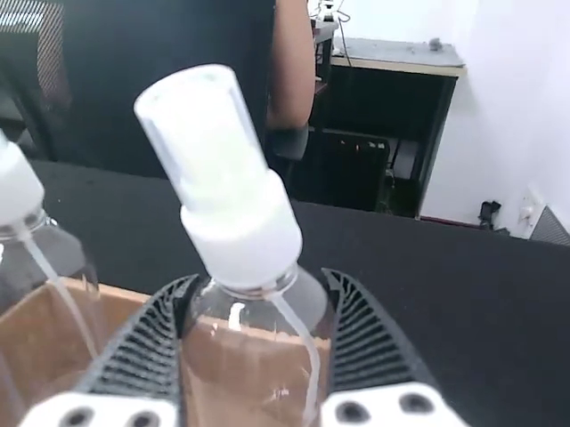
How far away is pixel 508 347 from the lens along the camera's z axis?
0.746 feet

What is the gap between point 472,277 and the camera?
0.905 feet

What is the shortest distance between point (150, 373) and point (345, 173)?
131.0 centimetres

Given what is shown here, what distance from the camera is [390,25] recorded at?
1.482m

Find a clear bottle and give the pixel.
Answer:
(249, 356)

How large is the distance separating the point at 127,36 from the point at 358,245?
1.427 ft

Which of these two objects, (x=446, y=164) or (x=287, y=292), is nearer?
(x=287, y=292)

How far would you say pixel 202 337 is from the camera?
10.9 centimetres

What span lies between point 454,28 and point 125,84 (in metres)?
1.238

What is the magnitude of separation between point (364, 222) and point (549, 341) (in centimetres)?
14.3

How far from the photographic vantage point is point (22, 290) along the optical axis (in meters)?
0.127

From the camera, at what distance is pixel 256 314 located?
4.21 inches

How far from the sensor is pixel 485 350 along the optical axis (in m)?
0.225

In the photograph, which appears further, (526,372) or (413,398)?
(526,372)

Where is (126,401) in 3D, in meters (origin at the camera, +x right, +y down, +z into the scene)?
(-0.029, 0.036, 0.077)

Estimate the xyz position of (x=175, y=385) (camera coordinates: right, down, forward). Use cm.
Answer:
(-2.1, 3.6, 8.4)

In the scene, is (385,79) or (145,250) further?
(385,79)

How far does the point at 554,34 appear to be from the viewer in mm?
1087
